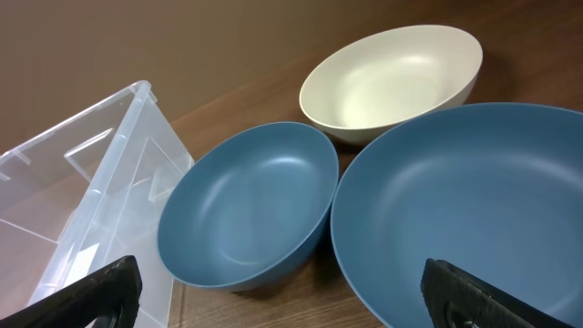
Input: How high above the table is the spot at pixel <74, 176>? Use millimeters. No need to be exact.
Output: 62
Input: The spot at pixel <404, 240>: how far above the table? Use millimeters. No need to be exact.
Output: 0
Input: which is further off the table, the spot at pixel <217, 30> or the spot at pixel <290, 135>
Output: spot at pixel <217, 30>
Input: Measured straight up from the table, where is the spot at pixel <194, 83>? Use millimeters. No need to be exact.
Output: 45
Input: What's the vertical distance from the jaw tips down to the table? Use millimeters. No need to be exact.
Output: 152
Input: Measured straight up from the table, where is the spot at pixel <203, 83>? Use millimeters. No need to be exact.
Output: 37
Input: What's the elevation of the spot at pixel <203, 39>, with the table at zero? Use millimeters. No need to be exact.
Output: 107
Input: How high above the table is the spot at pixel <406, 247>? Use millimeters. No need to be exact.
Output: 0
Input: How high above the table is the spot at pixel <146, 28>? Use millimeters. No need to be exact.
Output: 168
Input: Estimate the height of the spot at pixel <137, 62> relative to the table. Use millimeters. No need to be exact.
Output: 127
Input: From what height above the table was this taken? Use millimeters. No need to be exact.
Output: 235
